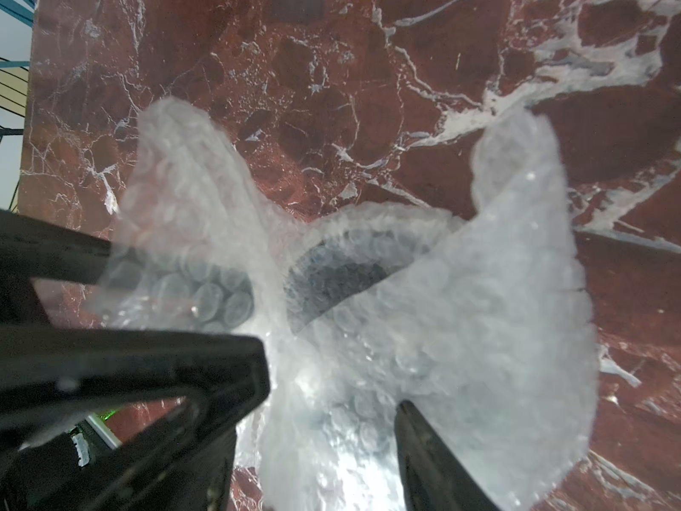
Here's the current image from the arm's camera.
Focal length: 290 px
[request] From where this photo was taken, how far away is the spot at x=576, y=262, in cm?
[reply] 16.2 centimetres.
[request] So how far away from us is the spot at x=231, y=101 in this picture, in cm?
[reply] 23.2 centimetres.
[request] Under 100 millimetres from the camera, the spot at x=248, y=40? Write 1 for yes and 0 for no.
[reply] 0
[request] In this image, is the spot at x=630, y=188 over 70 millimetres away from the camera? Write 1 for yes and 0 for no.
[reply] 1
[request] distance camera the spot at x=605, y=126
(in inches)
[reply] 6.1 inches.
